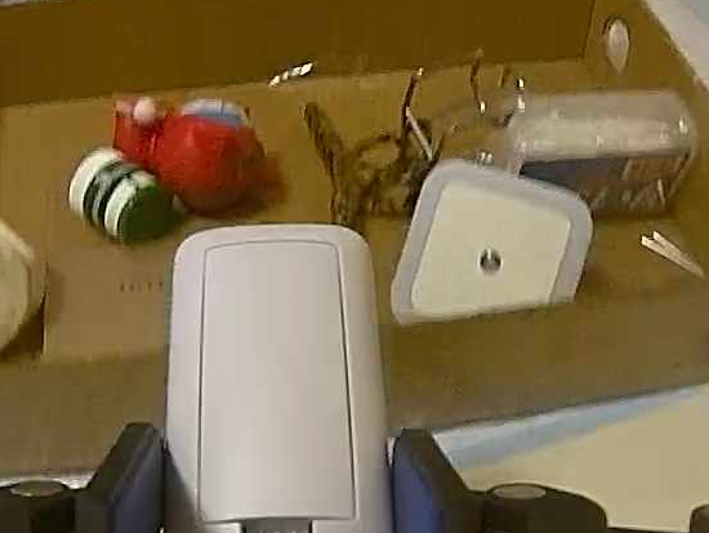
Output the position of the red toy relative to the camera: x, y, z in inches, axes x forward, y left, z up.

15.0, 1.2, 1.0

